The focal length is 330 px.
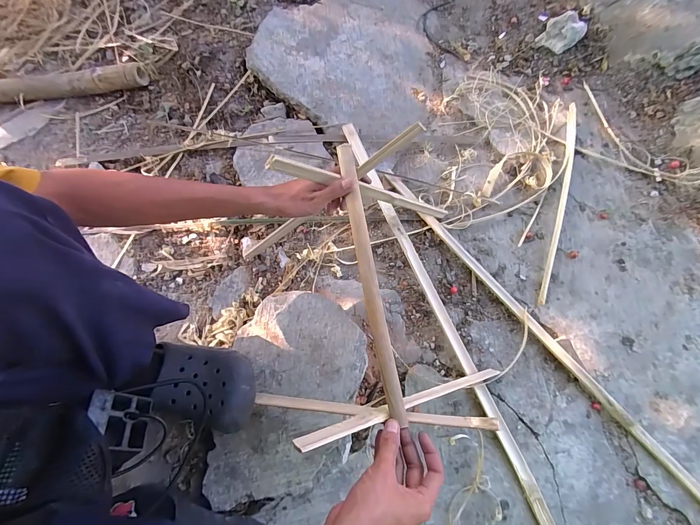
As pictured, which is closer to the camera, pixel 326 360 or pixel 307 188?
pixel 307 188

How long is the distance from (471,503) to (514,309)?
0.351 m

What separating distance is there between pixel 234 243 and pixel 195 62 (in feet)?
1.520

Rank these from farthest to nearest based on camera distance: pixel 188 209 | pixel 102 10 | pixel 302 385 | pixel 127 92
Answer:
1. pixel 102 10
2. pixel 127 92
3. pixel 302 385
4. pixel 188 209

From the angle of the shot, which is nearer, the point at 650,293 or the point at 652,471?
the point at 652,471

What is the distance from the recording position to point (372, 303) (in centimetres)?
45.3

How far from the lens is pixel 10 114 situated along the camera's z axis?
86.0cm

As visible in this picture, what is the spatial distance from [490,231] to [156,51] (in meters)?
0.952

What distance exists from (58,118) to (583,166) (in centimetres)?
131.6

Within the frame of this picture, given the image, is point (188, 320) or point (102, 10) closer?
point (188, 320)

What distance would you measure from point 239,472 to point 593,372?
66.3 centimetres

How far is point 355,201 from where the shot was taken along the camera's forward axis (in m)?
0.485

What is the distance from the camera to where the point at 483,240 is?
0.717m

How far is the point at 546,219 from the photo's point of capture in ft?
2.411

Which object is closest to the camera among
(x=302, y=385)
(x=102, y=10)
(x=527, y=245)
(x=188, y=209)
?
(x=188, y=209)

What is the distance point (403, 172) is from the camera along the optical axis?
761 millimetres

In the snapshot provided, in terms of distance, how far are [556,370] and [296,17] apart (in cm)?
100.4

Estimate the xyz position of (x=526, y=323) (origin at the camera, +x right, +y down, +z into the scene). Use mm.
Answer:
(345, 120, 647)

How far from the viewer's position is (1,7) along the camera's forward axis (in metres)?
1.012

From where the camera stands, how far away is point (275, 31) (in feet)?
2.678

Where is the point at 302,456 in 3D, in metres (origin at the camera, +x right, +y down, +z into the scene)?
(-0.075, 0.310, 0.528)

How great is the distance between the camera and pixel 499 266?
0.701m

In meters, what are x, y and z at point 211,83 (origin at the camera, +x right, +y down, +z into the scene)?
(-0.328, -0.424, 0.781)
